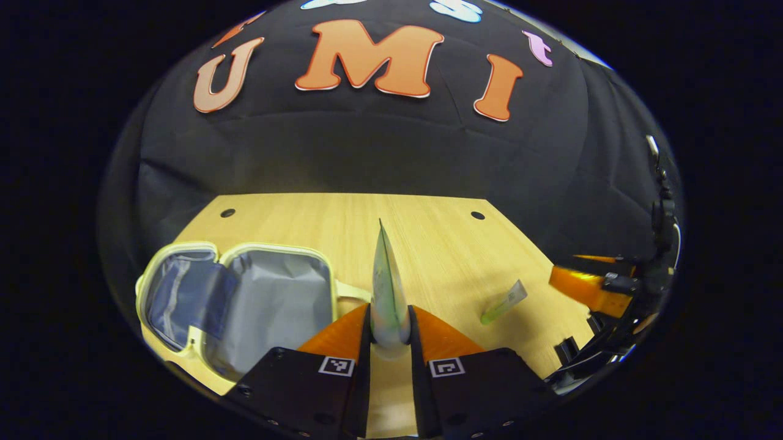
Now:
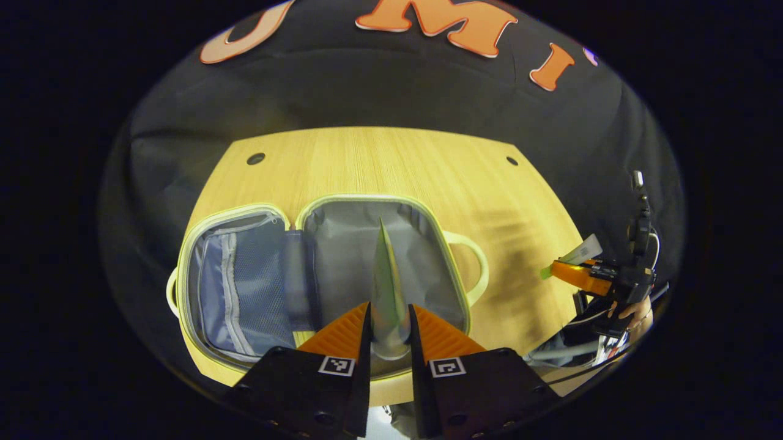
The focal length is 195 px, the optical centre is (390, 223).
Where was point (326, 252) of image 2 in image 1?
[248, 291]
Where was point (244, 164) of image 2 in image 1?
[219, 216]
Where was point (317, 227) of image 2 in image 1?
[244, 270]
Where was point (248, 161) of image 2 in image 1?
[222, 214]
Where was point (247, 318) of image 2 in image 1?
[176, 317]
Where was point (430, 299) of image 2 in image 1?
hidden
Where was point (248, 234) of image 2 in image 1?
[196, 264]
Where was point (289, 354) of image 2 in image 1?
on the gripper
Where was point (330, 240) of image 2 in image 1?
[253, 282]
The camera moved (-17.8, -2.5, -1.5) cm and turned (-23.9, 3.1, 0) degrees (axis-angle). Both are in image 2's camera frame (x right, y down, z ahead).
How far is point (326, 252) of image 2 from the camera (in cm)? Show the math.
Match in image 1: (248, 291)
Lens distortion: too large to triangulate
Depth by eye: about 28.6 cm
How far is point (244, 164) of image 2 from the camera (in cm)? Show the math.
Match in image 1: (219, 216)
Lens distortion: too large to triangulate
Depth by eye: about 39.0 cm
